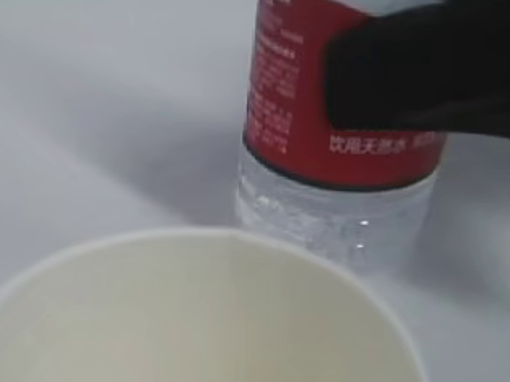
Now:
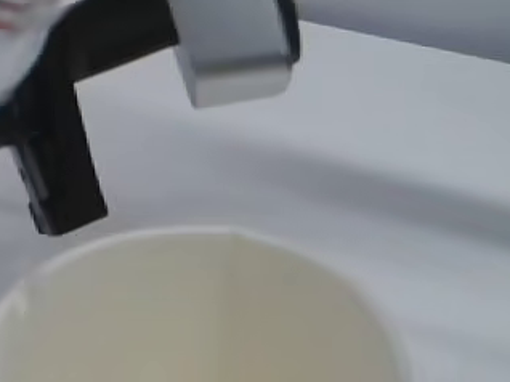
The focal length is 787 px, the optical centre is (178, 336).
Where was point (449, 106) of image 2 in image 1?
out of view
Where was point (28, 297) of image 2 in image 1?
moved
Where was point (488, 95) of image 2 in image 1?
out of view
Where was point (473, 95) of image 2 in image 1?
out of view
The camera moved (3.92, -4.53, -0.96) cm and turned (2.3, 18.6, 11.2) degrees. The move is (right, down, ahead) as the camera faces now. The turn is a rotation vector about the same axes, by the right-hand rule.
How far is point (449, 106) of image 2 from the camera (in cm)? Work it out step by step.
In image 1: out of view, so can't triangulate
Depth ≈ 56.8 cm
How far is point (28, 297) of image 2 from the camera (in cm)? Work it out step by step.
In image 1: it moved, so can't triangulate
Depth ≈ 10.9 cm
